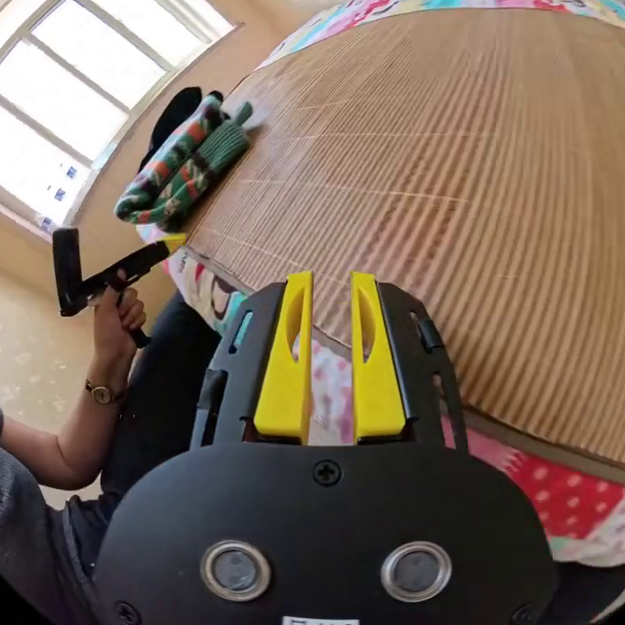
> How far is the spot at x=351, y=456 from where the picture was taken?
Approximately 5.1 cm.
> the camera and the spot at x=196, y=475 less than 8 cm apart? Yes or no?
Yes.
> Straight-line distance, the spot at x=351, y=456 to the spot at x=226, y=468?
I'd say 2.8 cm.
